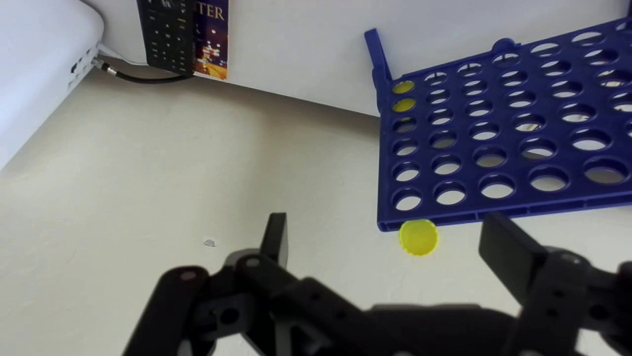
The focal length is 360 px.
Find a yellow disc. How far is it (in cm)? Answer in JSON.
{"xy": [419, 239], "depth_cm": 29.0}
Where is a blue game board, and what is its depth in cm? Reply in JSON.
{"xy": [506, 129], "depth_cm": 30.7}
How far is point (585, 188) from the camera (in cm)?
24.8
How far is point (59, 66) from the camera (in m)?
0.391
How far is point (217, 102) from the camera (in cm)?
55.2
